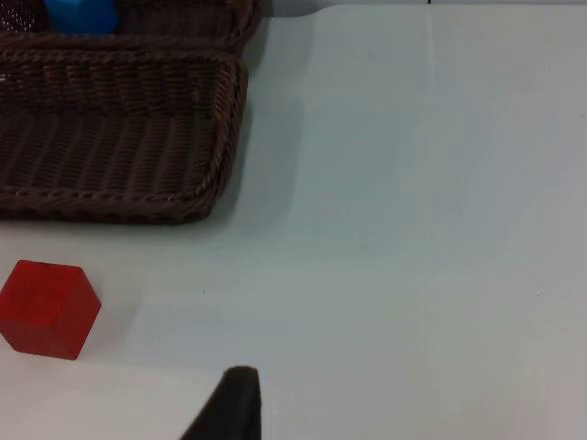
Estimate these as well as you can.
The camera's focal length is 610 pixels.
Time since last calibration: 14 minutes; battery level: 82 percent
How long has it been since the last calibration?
It has been 14 minutes since the last calibration.

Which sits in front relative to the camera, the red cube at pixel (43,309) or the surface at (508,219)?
the red cube at pixel (43,309)

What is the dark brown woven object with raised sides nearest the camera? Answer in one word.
Basket

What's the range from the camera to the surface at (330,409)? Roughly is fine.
16 inches

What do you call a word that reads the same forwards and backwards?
A palindrome

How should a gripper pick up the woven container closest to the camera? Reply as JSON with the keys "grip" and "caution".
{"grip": "Pinch the rim from above, with one finger inside and one outside.", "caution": "Lift slowly and keep it level, since holding one side can make it tip."}

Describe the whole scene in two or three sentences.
A pale, smooth surface fills most of the view, and its right side is empty. Dark brown woven containers sit at the upper left, with a blue object at the top, and a red block lies on the surface below them. A dark shape, probably part of the gripper, pokes in at the bottom edge.

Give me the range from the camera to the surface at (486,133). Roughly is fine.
22 inches

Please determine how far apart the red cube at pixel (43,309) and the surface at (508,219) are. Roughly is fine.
14 inches

